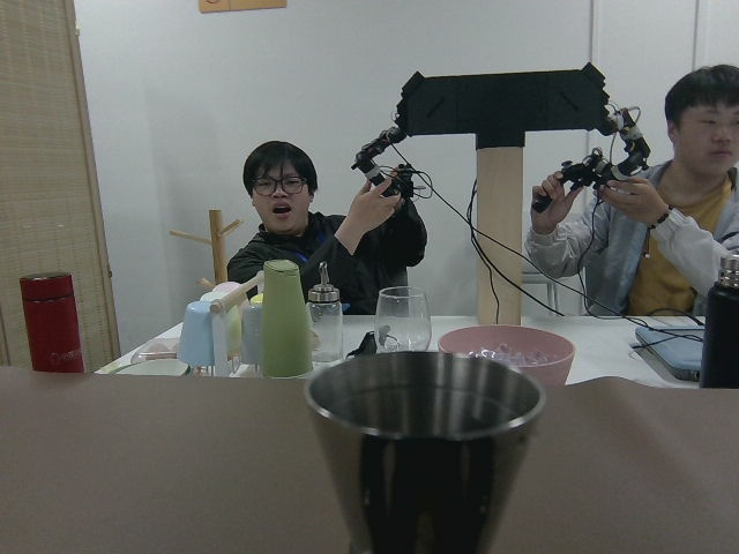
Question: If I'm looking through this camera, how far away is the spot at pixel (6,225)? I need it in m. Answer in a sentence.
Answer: The distance from the camera to the spot at pixel (6,225) comes out to 1.5 metres.

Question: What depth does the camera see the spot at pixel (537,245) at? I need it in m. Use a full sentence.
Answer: The spot at pixel (537,245) has a depth from the camera of 1.3 metres.

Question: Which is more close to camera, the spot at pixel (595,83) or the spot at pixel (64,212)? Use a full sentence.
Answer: Of the spot at pixel (595,83) and the spot at pixel (64,212), the shallower in depth is the spot at pixel (595,83).

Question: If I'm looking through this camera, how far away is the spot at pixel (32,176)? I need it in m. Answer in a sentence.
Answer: The distance from the camera to the spot at pixel (32,176) comes out to 1.6 metres.

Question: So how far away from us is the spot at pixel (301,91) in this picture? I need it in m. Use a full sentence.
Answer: The image puts the spot at pixel (301,91) at a depth of 2.4 metres.

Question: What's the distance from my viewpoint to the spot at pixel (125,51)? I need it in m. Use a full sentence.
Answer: The range from the camera to the spot at pixel (125,51) is 2.5 metres.

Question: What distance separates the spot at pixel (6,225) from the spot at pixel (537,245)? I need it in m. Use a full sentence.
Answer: A string stretched from the spot at pixel (6,225) to the spot at pixel (537,245) would measure 1.4 metres.

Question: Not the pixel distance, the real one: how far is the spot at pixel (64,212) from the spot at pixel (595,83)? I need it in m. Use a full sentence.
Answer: The direct distance between the spot at pixel (64,212) and the spot at pixel (595,83) works out to 1.5 metres.

